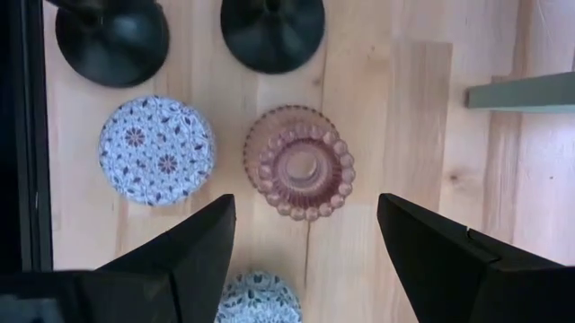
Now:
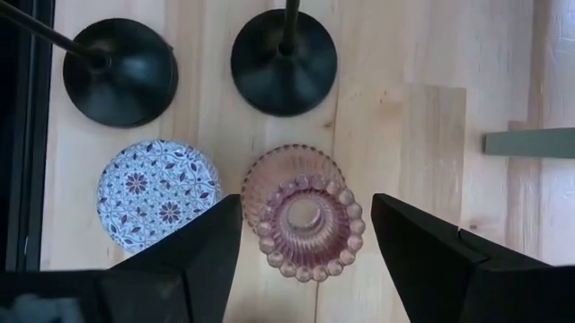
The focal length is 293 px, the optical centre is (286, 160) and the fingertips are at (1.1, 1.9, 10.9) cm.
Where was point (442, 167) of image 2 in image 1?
[426, 121]
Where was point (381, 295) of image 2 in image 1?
[367, 240]
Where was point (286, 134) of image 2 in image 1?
[276, 91]
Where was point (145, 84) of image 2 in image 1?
[137, 43]
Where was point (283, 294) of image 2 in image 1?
[277, 229]
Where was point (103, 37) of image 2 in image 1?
out of view
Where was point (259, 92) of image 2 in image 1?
[248, 50]
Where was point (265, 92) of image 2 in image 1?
[254, 50]
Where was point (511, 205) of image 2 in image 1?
[491, 157]
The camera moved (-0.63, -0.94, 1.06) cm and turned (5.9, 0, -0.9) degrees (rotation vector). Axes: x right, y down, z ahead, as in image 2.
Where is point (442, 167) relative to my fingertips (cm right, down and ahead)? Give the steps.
Same point in image 1: (426, 121)
Lens distortion: small
Without the rotation = (426, 121) rotated by (-5.9, 0, 0.9) degrees = (425, 154)
Shift in x = 425 - 442 = -17 px
Pixels from centre = 425 - 286 = 139 px
Depth = (focal length * move right - pixels from centre * move ahead) / shift = (293 * (-0.63) - 139 * 1.06) / (-17) = (-184.59 - 147.34) / (-17) = -331.93 / (-17) = 19.5 cm
Right of the camera = (x - centre x) * depth / focal length = (442 - 286) * 19.5 / 293 = 10.4 cm
Down from the camera = (y - centre y) * depth / focal length = (167 - 160) * 19.5 / 293 = 0.5 cm
Offset = (right, down, depth) - fingertips = (10.4, 0.5, 19.5) - (1.1, 1.9, 10.9) = (9.3, -1.4, 8.6) cm
Is that point where the fingertips would close? no
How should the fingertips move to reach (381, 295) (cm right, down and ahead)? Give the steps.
Same point in image 1: (367, 240)
Lens distortion: small
Without the rotation = (367, 240) rotated by (-5.9, 0, 0.9) degrees = (368, 275)
Shift in y = 275 - 295 = -20 px
Pixels from centre = 275 - 160 = 115 px
Depth = (focal length * move down - pixels from centre * move ahead) / shift = (293 * (-0.94) - 115 * 1.06) / (-20) = (-275.42 - 121.9) / (-20) = -397.32 / (-20) = 19.9 cm
Right of the camera = (x - centre x) * depth / focal length = (381 - 286) * 19.9 / 293 = 6.5 cm
Down from the camera = (y - centre y) * depth / focal length = (295 - 160) * 19.9 / 293 = 9.2 cm
Offset = (right, down, depth) - fingertips = (6.5, 9.2, 19.9) - (1.1, 1.9, 10.9) = (5.4, 7.3, 9.0) cm
Is that point where the fingertips would close? no
